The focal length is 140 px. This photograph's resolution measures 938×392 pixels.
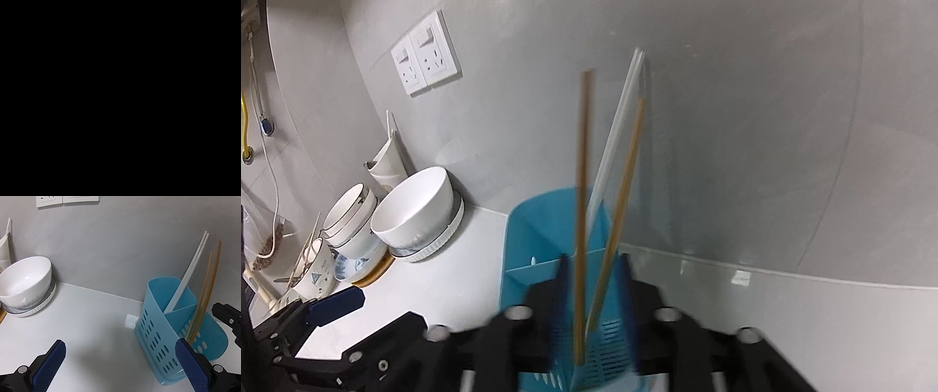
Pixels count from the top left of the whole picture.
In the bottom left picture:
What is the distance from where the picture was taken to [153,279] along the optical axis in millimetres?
224

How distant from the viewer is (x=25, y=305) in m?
0.268

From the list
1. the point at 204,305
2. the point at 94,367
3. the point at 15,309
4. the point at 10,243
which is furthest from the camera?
the point at 10,243

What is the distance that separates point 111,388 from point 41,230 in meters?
0.403

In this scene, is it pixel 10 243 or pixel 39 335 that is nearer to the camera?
pixel 39 335

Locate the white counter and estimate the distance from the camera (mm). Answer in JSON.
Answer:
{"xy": [87, 326], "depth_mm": 296}

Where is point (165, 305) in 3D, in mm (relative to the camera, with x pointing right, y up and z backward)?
(89, -22, -254)

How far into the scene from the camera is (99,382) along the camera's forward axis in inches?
8.17

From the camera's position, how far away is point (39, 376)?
0.059 meters

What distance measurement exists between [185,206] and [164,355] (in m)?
0.258

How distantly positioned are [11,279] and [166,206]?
44.8 cm

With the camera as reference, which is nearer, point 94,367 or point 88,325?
point 94,367

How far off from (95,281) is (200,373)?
1.074 ft

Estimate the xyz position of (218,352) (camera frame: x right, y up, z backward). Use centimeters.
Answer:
(14.4, -8.1, -14.5)

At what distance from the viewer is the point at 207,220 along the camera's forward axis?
184mm

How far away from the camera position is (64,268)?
35.3cm

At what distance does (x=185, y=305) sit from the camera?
0.223 meters

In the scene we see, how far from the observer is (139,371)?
0.751ft
